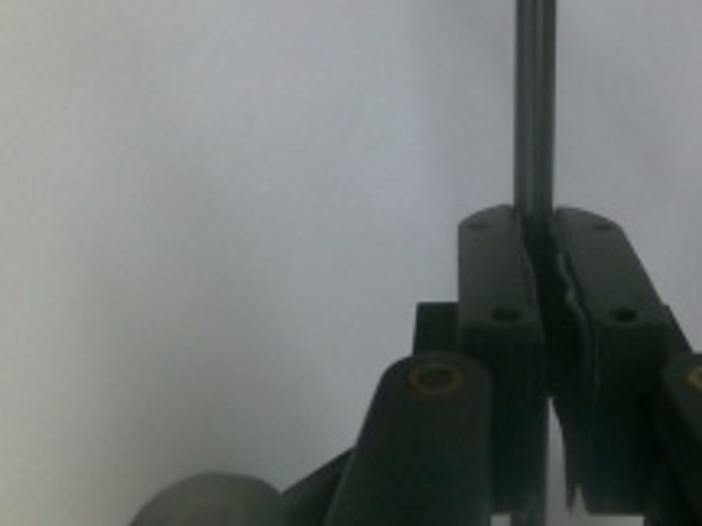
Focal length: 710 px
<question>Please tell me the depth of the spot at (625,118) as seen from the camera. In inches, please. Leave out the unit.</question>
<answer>5.7</answer>
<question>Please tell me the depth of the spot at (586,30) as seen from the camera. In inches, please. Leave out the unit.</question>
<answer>5.9</answer>
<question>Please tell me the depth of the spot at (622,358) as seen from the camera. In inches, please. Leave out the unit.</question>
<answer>2.6</answer>
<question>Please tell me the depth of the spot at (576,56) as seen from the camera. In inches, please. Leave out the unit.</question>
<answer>5.9</answer>
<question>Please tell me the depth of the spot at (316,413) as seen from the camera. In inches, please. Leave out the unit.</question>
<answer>5.9</answer>
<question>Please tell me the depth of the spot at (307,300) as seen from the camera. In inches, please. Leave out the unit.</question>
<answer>6.1</answer>
